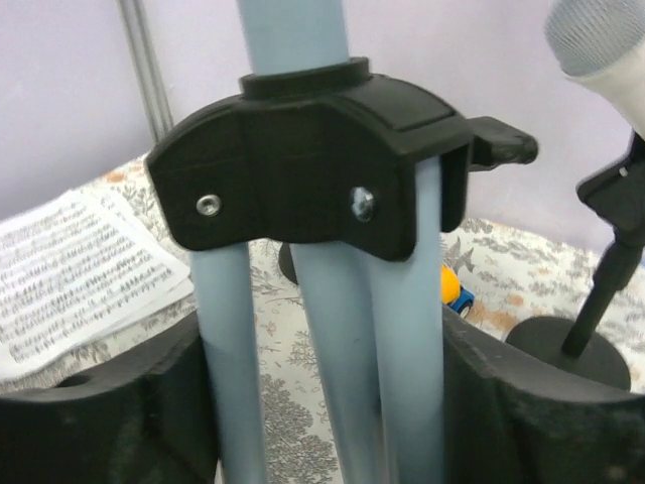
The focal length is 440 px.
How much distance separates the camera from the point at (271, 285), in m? 0.505 metres
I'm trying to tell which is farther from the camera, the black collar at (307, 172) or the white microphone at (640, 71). the white microphone
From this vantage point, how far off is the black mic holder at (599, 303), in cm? 35.2 centimetres
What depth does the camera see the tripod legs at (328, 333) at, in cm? 10.0 centimetres
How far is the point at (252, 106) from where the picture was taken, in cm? 8.2 centimetres
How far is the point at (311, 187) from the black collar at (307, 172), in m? 0.003 metres
